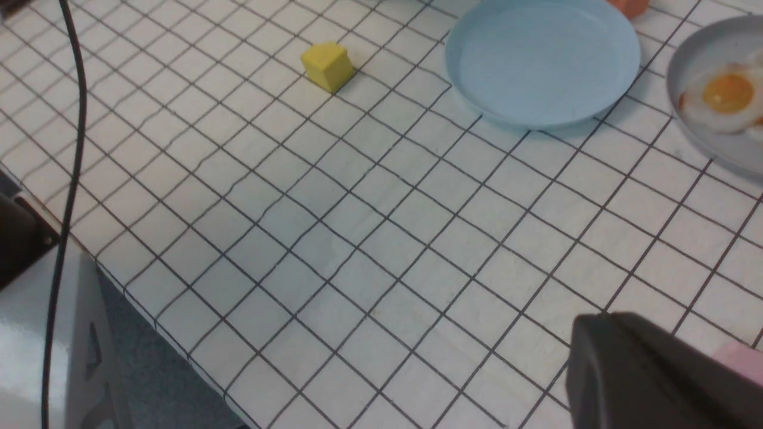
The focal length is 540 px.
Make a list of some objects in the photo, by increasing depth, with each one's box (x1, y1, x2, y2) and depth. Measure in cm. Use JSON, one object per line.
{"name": "fried egg", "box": [679, 63, 763, 133], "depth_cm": 49.0}
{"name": "gray plate", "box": [666, 15, 763, 179], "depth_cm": 52.9}
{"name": "yellow cube", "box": [301, 42, 354, 93], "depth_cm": 54.9}
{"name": "light blue plate", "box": [445, 0, 640, 129], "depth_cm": 55.4}

